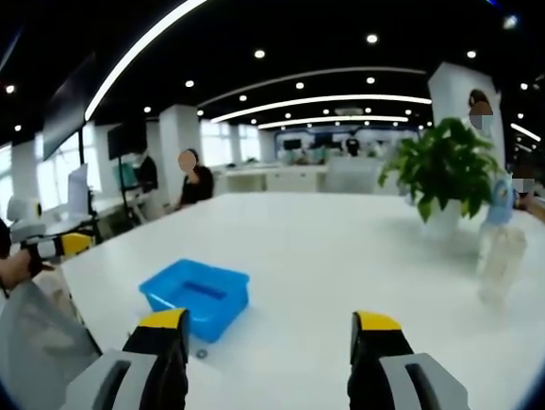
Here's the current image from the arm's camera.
Prompt: Of the point at (x=335, y=360) and the point at (x=299, y=180), which one is farther from the camera?
Response: the point at (x=299, y=180)

Prompt: Does the point at (x=163, y=151) appear deeper in the image than the point at (x=215, y=134)? True or false?
Response: false

Prompt: What distance separates the point at (x=281, y=338) from the camera?
Response: 23 centimetres or so.

Prompt: What's the range from the camera to the point at (x=279, y=154)?
Response: The point at (x=279, y=154) sits about 560 centimetres away.

